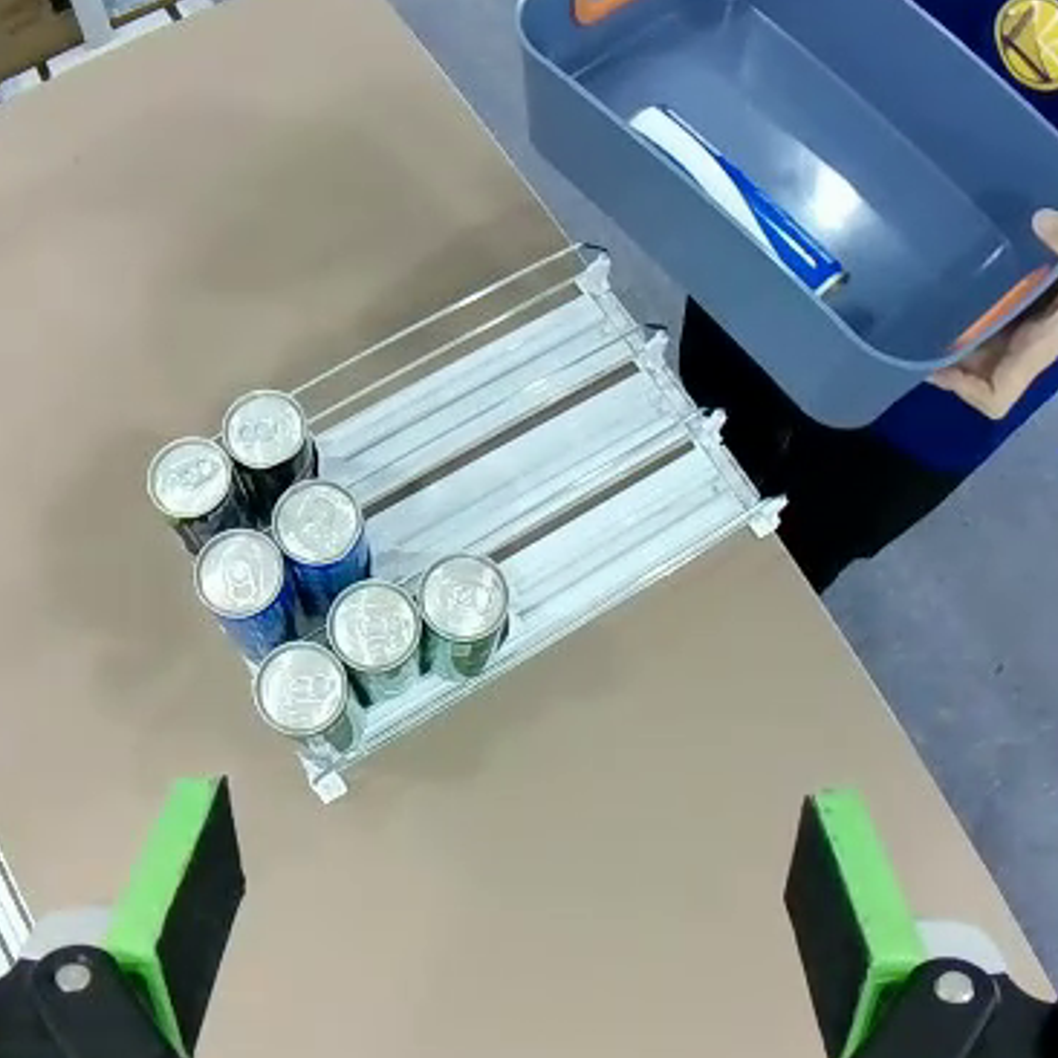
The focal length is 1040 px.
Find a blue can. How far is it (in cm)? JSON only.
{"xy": [241, 573], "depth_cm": 57.2}
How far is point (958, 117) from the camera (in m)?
0.509
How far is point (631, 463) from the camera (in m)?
0.755
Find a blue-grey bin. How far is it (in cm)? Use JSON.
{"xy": [735, 18], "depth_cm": 57.3}
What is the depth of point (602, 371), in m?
0.778
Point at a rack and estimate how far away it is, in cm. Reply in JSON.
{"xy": [521, 429], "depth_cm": 76.2}
